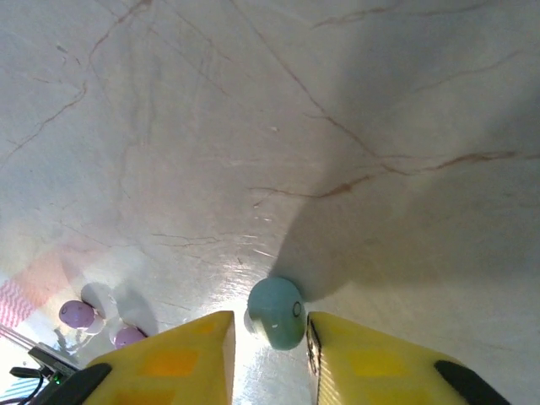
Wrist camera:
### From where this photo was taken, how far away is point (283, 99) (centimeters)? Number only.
6.3

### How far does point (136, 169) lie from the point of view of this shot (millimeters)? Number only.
99

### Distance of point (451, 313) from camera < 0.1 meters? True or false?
True

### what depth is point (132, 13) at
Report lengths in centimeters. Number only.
6.8

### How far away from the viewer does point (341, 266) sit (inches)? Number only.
3.2

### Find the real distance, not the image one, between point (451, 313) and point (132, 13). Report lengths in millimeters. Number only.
95

